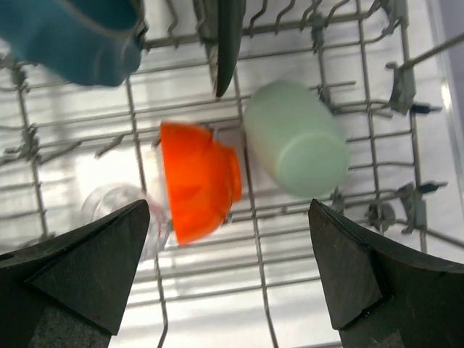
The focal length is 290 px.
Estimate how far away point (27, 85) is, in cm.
29.3
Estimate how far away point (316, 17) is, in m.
0.286
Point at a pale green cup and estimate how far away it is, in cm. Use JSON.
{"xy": [295, 137], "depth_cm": 18.7}
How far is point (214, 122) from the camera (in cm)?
31.2
